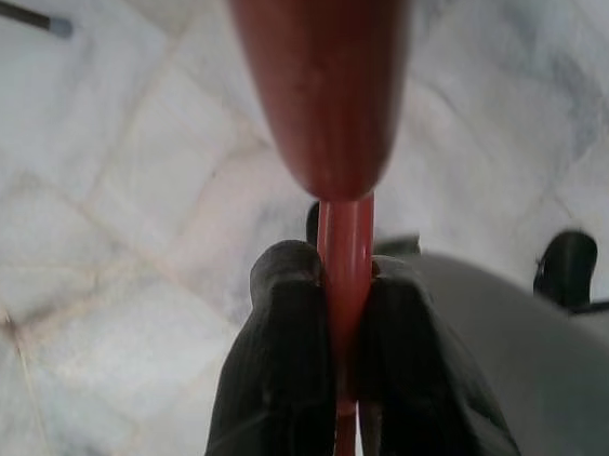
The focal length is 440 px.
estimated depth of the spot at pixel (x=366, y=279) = 8 cm
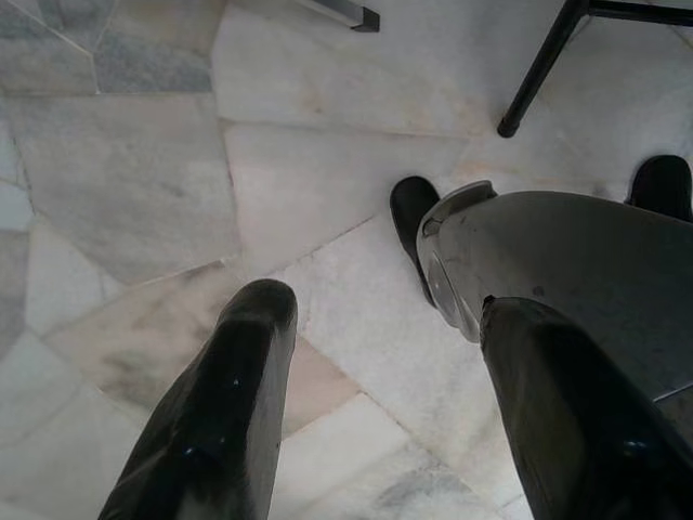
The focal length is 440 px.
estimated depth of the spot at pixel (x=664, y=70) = 58 cm
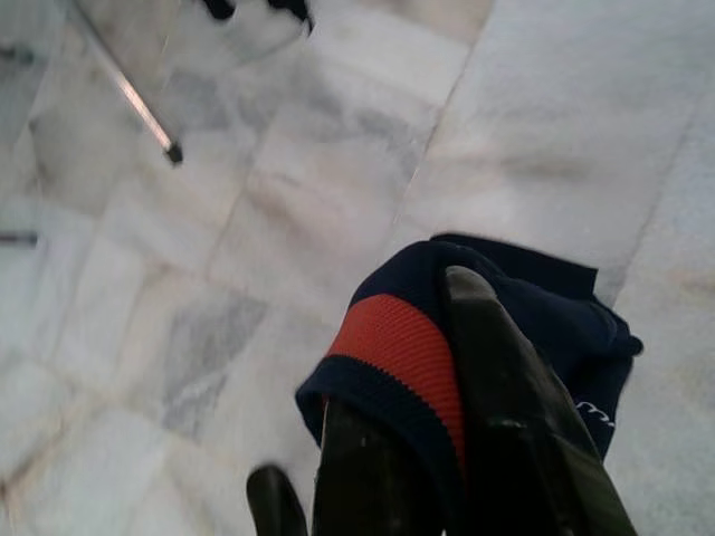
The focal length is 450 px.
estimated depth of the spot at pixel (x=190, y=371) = 76 cm
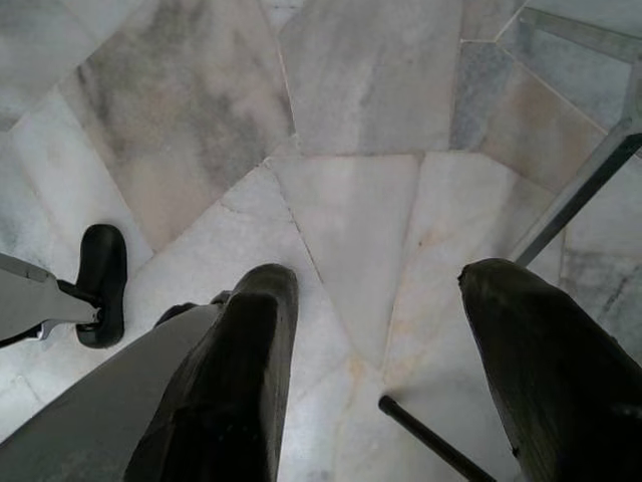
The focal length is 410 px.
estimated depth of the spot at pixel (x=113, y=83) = 64 cm
